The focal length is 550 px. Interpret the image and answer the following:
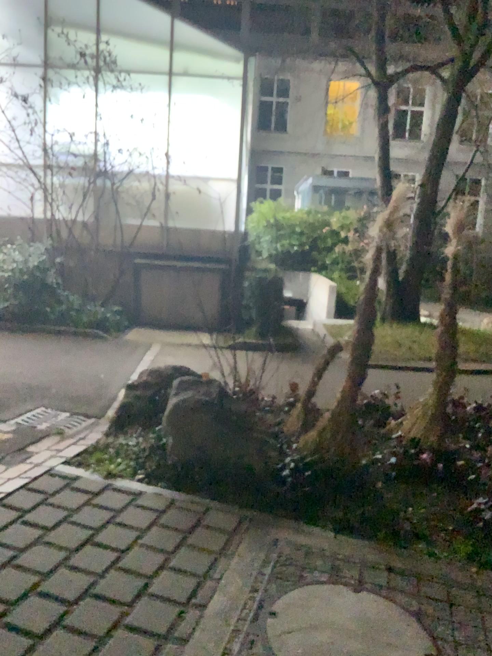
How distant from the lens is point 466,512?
3.14 meters

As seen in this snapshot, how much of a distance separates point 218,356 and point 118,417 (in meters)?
0.91

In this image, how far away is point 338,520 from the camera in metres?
2.96

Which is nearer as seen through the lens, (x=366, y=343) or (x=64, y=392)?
(x=366, y=343)

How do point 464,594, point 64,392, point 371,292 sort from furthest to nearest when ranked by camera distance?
point 64,392
point 371,292
point 464,594

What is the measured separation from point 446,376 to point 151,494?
2126 millimetres

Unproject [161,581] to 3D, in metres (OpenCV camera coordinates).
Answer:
(-0.35, 1.10, 2.31)

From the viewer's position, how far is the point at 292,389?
4121mm

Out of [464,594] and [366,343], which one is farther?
[366,343]

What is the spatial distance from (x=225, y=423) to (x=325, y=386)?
94 cm

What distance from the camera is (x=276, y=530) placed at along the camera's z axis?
280 cm

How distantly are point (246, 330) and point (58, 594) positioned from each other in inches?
106

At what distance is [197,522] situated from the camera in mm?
2791

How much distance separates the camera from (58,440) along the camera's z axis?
3.69 metres

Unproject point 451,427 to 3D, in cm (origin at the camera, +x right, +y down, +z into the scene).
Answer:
(158, 82, 422)

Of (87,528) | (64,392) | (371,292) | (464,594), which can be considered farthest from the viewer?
(64,392)

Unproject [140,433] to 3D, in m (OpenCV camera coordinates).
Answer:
(-0.72, 0.78, 3.82)

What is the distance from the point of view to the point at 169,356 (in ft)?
15.1

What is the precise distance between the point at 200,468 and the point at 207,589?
1022 mm

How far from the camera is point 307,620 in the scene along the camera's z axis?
84.4 inches

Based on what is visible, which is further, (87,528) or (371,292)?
(371,292)

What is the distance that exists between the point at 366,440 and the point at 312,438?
704 mm

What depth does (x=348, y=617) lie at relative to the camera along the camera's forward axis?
2.18 meters
